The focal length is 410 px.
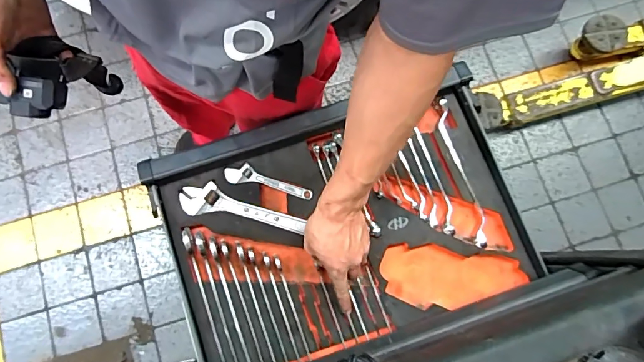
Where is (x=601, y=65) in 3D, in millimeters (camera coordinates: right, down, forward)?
(976, -409, 1563)

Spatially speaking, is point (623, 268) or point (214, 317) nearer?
point (623, 268)

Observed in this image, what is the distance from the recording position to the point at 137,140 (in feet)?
4.49

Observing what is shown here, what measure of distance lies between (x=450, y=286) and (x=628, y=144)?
4.362ft

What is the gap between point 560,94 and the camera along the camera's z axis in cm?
148.7

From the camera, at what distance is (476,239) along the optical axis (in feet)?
2.32

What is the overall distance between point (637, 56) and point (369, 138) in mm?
1538

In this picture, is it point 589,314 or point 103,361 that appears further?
point 103,361

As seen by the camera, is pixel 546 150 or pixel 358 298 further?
pixel 546 150

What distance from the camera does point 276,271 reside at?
651 mm

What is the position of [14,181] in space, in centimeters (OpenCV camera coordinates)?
(-105.9, 0.2, 130.9)

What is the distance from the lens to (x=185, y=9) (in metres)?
0.36

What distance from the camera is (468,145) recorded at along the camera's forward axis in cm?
71.8

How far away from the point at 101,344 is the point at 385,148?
125.5 cm

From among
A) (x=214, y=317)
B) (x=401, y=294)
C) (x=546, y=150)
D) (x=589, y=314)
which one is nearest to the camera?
(x=589, y=314)

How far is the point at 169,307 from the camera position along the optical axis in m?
1.29

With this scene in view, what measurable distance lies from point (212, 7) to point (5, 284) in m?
1.40

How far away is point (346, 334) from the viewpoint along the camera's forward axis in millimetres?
650

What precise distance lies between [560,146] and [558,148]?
1.1cm

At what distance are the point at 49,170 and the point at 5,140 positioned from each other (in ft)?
0.60

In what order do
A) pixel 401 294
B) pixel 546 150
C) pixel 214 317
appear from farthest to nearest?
pixel 546 150 → pixel 401 294 → pixel 214 317

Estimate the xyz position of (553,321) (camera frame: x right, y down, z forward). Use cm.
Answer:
(21.8, 13.4, 42.3)

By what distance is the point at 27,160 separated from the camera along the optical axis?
4.345 feet
